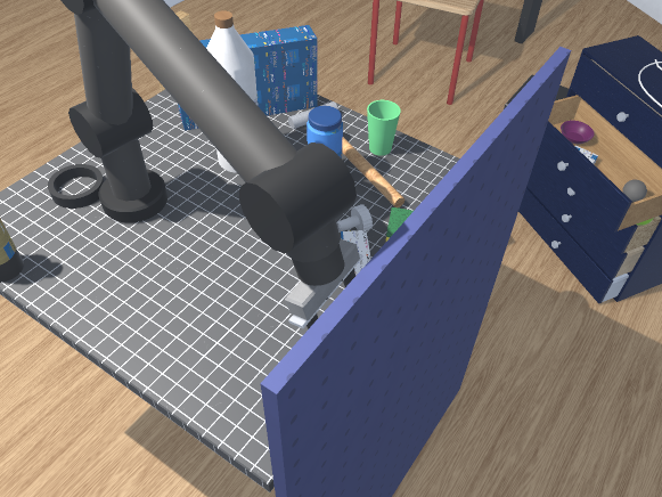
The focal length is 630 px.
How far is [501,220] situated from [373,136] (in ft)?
1.007

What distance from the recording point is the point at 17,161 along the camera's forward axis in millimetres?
2522

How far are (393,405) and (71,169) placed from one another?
2.448 feet

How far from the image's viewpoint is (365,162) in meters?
1.256

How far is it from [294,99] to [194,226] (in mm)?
391

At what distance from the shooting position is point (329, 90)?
2.876 m

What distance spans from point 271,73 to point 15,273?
0.611 m

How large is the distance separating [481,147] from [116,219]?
672 mm

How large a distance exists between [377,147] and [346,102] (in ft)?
5.229

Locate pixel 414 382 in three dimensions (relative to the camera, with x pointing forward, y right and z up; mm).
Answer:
(1194, 157, -252)

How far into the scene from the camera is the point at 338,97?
111.94 inches

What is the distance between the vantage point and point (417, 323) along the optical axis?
0.986 m

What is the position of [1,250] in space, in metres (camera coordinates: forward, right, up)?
(1.039, -0.520, -0.002)

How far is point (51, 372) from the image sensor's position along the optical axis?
1916 mm

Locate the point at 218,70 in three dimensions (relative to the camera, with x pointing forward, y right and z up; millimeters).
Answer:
(735, -129, 205)

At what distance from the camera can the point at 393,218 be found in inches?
45.38

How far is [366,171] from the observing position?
4.085ft

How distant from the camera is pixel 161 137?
1.335 m
